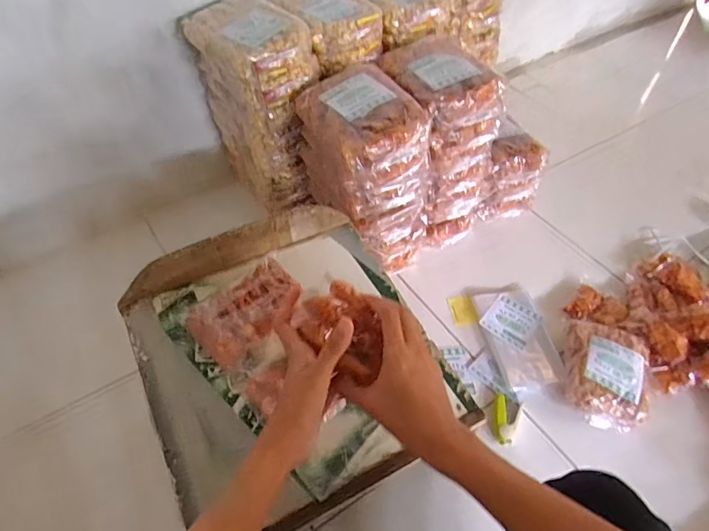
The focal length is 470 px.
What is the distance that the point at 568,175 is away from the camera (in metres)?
1.59

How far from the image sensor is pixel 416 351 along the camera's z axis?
40.0cm

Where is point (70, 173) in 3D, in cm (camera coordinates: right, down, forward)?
(-59.2, -19.3, 97.4)

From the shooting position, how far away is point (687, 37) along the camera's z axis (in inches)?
78.98

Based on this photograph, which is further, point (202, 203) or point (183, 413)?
point (202, 203)

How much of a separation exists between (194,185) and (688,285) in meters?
1.07

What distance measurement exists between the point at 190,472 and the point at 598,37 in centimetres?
198.0

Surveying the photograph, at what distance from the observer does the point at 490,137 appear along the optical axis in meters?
0.85

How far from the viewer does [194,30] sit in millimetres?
857

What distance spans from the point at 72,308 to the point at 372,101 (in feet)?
2.53

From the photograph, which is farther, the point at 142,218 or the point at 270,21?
the point at 142,218

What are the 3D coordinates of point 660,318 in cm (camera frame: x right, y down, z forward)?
(57.4, 10.0, 87.8)

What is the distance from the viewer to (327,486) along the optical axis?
577 millimetres

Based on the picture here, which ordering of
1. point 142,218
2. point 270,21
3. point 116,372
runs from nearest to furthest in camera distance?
point 270,21, point 116,372, point 142,218

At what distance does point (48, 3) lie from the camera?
0.80m

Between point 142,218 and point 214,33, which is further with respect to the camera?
point 142,218

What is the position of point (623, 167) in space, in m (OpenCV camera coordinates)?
(0.852, -0.310, 1.479)

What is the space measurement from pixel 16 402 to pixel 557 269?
112.5cm

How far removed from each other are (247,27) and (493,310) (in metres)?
0.70

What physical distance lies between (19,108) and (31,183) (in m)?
0.15

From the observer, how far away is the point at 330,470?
0.58m

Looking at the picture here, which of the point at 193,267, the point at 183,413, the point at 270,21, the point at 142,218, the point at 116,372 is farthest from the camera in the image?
the point at 142,218

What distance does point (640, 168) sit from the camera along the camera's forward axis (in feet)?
4.63
